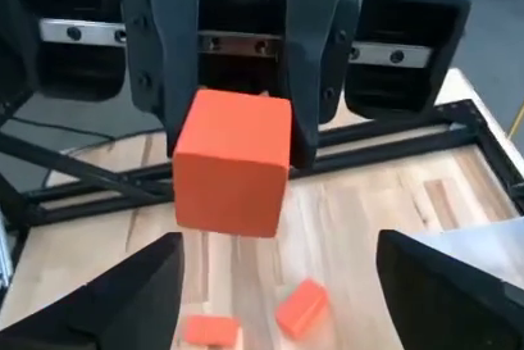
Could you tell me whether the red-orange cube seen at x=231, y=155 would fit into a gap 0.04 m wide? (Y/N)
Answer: Y.
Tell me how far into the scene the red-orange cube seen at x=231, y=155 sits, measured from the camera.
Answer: About 108 mm.
